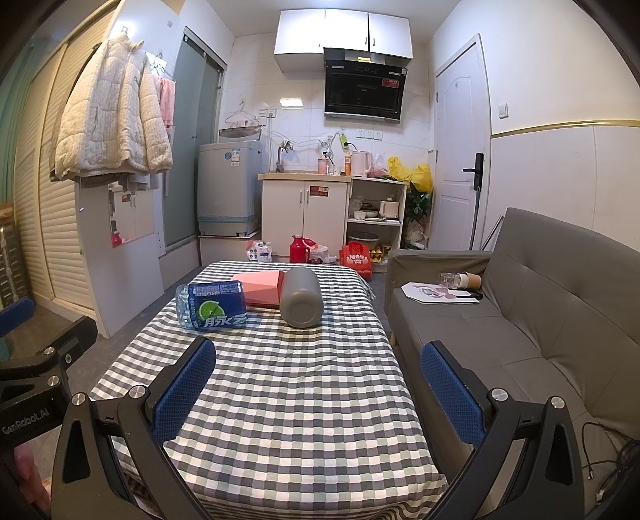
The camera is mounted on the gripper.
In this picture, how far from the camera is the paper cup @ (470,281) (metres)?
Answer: 1.028
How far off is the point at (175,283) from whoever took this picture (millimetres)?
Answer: 1687
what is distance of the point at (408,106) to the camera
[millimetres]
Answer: 1972
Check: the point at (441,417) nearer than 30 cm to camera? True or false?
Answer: false
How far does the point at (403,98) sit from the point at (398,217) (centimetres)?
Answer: 127.7
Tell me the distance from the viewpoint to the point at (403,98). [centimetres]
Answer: 194.4
